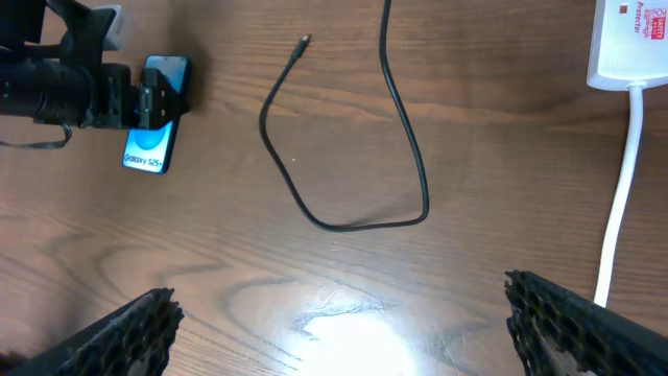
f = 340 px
sensor-to-charger at (340, 227) distance - 35 cm.
the spot at pixel (215, 360) observed depth - 38 cm.
lens-to-socket at (626, 42) distance - 27 cm.
viewer distance to the spot at pixel (658, 220) - 27 cm.
